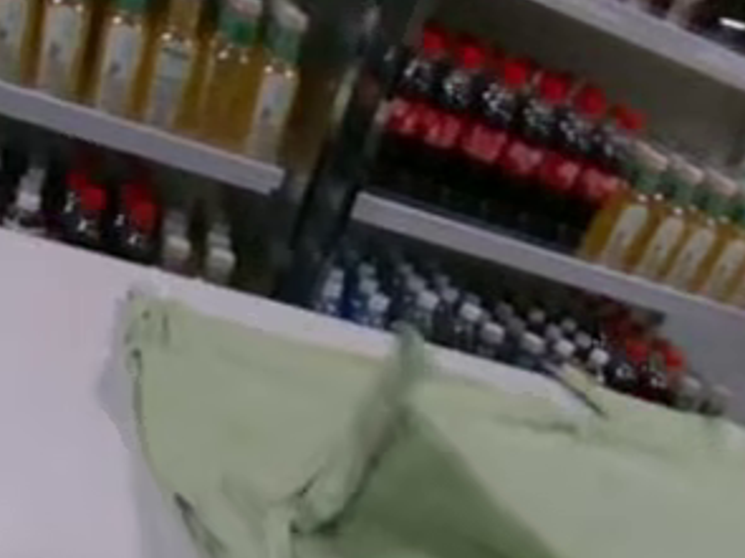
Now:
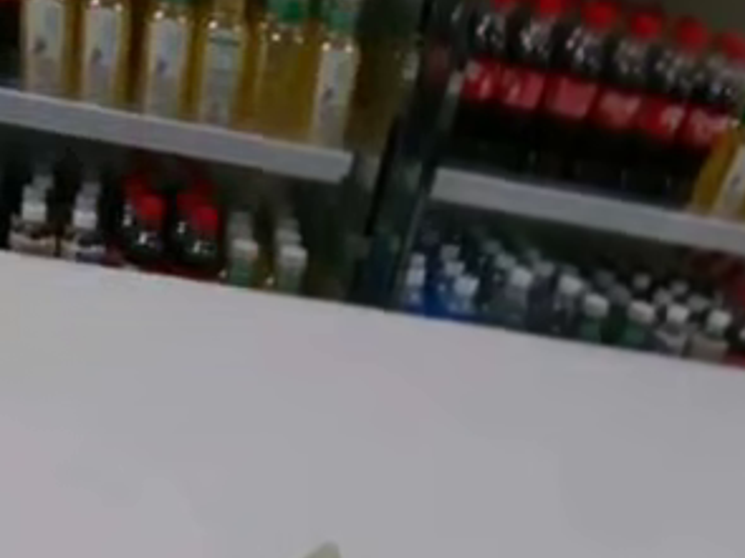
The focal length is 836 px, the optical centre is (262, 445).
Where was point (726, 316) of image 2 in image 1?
[605, 355]
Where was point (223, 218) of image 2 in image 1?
[160, 215]
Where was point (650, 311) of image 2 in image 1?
[540, 343]
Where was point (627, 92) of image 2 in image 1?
[532, 144]
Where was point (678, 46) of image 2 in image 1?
[579, 110]
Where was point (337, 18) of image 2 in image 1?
[280, 45]
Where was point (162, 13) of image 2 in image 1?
[120, 19]
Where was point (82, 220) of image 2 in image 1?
[25, 202]
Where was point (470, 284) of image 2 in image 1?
[383, 301]
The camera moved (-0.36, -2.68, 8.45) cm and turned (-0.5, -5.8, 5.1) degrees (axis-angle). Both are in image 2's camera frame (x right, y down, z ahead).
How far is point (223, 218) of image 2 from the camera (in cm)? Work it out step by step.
In image 1: (160, 215)
Lens distortion: small
With the camera's turn undone = (160, 215) rotated by (0.5, 5.8, -5.1) degrees = (225, 215)
Disparity in y = 215 − 218 = -3 px, too small to triangulate
Depth ≈ 124.6 cm
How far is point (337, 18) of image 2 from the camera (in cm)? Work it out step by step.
In image 1: (280, 45)
Lens distortion: small
With the camera's turn undone = (280, 45) rotated by (0.5, 5.8, -5.1) degrees = (329, 30)
Disparity in y = 30 − 18 = 12 px
Pixels from centre = 30 − 445 = -415 px
Depth = (focal length × move down − pixels from centre × move ahead) ÷ disparity = (836 × (-2.68) − (-415) × 8.45) ÷ 12 = (-2240.48 − (-3506.75)) ÷ 12 = 1266.27 ÷ 12 = 105.5 cm
